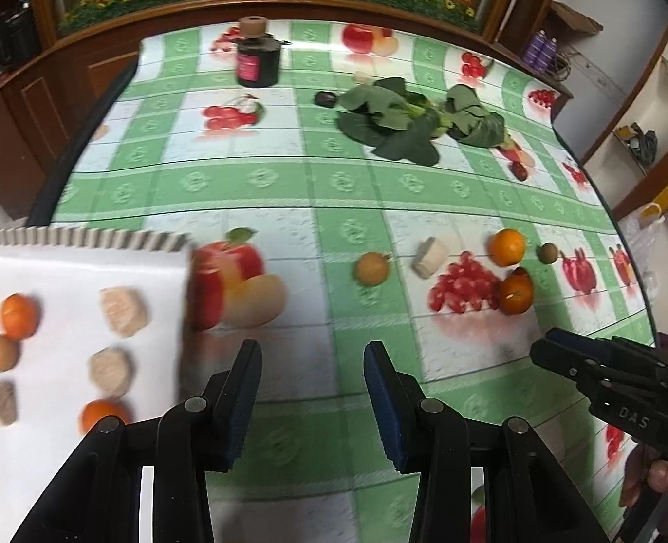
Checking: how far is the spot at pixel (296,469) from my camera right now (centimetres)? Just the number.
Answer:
14.6
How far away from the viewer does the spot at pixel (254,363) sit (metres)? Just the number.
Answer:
0.105
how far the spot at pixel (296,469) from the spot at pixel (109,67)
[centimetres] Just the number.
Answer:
131.1
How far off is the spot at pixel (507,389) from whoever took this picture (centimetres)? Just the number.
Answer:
19.4
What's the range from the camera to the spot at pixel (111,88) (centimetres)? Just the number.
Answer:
28.1
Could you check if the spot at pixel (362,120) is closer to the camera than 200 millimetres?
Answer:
no
